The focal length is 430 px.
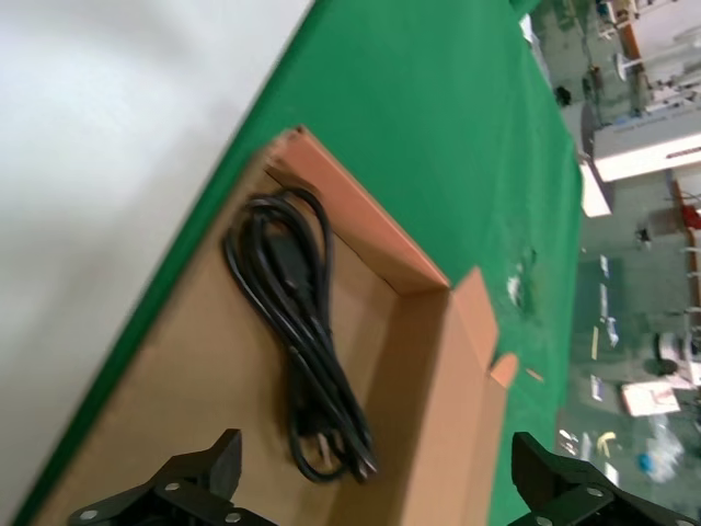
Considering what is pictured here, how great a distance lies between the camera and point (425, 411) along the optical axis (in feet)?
0.988

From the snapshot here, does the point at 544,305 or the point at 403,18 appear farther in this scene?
the point at 544,305

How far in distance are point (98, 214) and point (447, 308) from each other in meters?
0.246

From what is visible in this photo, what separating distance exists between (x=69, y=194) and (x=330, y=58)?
0.235 metres

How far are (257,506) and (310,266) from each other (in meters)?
0.149

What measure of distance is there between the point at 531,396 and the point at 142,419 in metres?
0.490

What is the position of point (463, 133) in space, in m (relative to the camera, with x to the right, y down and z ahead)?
(0.132, -0.158, 0.509)

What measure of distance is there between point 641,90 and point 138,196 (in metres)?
6.428

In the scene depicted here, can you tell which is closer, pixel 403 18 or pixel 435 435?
pixel 435 435

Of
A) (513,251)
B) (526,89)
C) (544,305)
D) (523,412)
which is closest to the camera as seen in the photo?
(523,412)

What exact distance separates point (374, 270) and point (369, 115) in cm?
14.0

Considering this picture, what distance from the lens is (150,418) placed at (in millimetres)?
216

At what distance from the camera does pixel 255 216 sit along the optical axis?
0.854ft

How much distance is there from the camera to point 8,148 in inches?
7.25

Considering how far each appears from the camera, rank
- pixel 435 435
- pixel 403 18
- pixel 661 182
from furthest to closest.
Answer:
pixel 661 182, pixel 403 18, pixel 435 435

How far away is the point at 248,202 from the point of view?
0.255m

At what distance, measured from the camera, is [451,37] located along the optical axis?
20.31 inches

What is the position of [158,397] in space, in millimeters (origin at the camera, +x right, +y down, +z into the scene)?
(-101, 68, 221)

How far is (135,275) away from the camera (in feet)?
0.711

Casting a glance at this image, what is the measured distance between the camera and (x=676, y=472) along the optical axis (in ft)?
14.559

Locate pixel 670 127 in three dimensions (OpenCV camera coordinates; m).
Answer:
(1.851, -0.805, 2.468)

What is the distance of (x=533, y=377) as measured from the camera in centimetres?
56.5

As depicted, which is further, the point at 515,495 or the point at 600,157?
the point at 600,157
